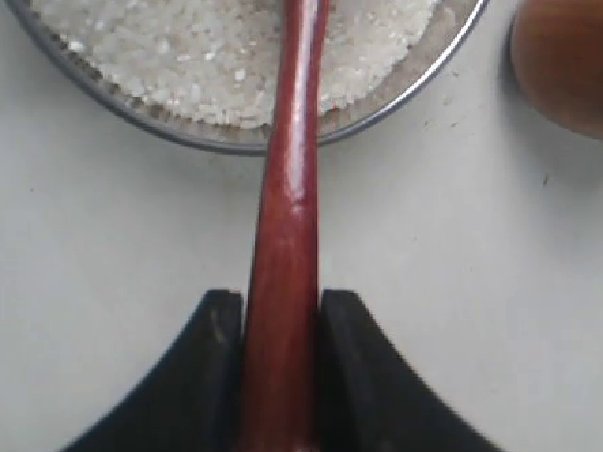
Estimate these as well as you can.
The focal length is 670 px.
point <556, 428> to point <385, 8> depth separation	20.3 cm
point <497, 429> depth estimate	36.3 cm
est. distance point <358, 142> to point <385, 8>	8.4 cm
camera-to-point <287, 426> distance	10.3 cm
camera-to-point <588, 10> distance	22.6 cm
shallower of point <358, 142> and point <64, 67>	point <64, 67>
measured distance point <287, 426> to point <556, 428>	32.5 cm
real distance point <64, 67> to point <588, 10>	17.4 cm
